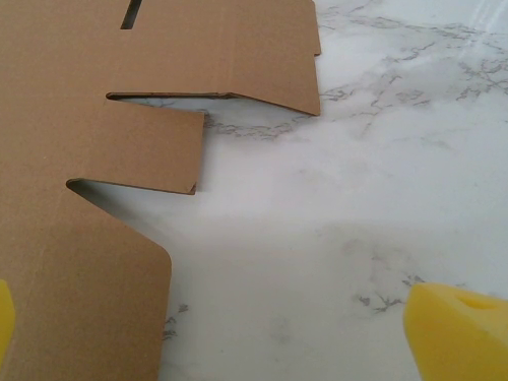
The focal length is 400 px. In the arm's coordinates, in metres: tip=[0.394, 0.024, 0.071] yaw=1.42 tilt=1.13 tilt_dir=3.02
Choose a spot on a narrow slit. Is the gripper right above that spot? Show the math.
Narrow slit: pixel (136, 2)
Where the gripper would land: (221, 359)
Gap right in the picture ≈ -0.049 m
Gap up in the picture ≈ 0.202 m
Picture right, in the arm's axes = (cos(yaw), sin(yaw)) = (cos(1.42), sin(1.42)) = (0.150, 0.989)
Picture up, in the arm's axes = (-sin(yaw), cos(yaw)) = (-0.989, 0.150)
Move = gap right × picture right + gap up × picture up = -0.049 × (0.150, 0.989) + 0.202 × (-0.989, 0.150) = (-0.207, -0.018) m
Goal = tip + move = (0.394, 0.024) + (-0.207, -0.018) = (0.187, 0.006) m
Distance to move = √((-0.207)² + (-0.018)²) = 0.208 m
Lined up (within 0.02 m)? 0.208 ≥ 0.02, so no
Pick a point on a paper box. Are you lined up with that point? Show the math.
Paper box: pixel (14, 104)
Where the gripper would land: (221, 359)
Gap right in the picture ≈ -0.102 m
Gap up in the picture ≈ 0.115 m
Picture right, in the arm's axes = (cos(yaw), sin(yaw)) = (cos(1.42), sin(1.42)) = (0.150, 0.989)
Picture up, in the arm's axes = (-sin(yaw), cos(yaw)) = (-0.989, 0.150)
Move = gap right × picture right + gap up × picture up = -0.102 × (0.150, 0.989) + 0.115 × (-0.989, 0.150) = (-0.129, -0.084) m
Goal = tip + move = (0.394, 0.024) + (-0.129, -0.084) = (0.265, -0.060) m
Distance to move = √((-0.129)² + (-0.084)²) = 0.154 m
Lined up (within 0.02 m)? 0.154 ≥ 0.02, so no
